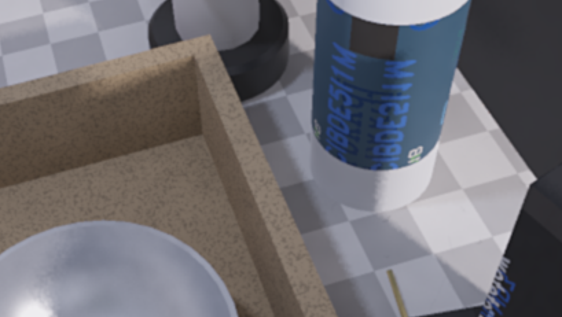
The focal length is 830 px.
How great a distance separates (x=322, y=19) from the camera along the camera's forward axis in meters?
0.42

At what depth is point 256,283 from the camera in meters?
0.47

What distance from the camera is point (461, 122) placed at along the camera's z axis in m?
0.56

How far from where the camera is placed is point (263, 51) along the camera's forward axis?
54.9cm
